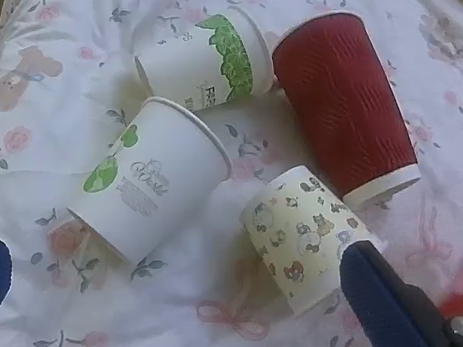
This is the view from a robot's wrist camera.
> Seen from the camera, is the motion left or right when the hand shifts sideways from where the white cup at pixel (166,163) is to where the patterned cup at pixel (296,223) is?
right
> True or false: from the camera, it is false that the patterned cup at pixel (296,223) is right of the white cup at pixel (166,163)?
false
